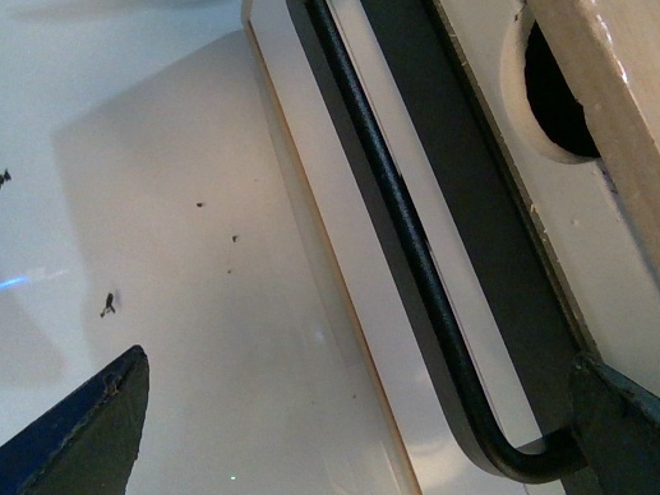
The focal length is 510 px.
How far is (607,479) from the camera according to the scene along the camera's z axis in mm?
91

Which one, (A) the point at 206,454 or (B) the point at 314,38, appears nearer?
(B) the point at 314,38

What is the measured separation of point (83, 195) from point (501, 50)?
234 millimetres

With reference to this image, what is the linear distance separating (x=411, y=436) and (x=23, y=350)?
0.201m

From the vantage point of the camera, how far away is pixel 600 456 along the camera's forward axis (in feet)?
0.303

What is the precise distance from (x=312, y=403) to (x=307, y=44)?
19.7cm

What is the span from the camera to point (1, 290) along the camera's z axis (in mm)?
254

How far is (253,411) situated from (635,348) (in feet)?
0.665

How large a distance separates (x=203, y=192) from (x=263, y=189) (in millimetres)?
35

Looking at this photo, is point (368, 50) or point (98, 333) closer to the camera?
point (368, 50)

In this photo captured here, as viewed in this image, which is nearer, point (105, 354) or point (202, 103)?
point (105, 354)

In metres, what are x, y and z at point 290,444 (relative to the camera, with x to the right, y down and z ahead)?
(-0.021, 0.107, 0.272)

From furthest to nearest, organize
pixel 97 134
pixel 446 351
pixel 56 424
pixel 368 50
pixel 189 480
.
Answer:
pixel 97 134, pixel 189 480, pixel 368 50, pixel 446 351, pixel 56 424

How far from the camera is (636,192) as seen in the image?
0.340 feet

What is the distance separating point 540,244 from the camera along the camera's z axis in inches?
5.11

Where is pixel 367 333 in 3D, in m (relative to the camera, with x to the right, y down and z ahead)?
(0.020, 0.046, 0.274)

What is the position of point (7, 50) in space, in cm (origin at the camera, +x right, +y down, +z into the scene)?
(-18.6, -11.4, 28.7)

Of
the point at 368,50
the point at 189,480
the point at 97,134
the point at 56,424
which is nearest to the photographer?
the point at 56,424

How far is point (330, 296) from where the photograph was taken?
29.8 cm

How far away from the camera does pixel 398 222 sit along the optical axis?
0.130 meters

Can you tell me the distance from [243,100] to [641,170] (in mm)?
255

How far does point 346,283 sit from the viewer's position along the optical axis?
0.926 feet

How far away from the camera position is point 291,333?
0.287 m
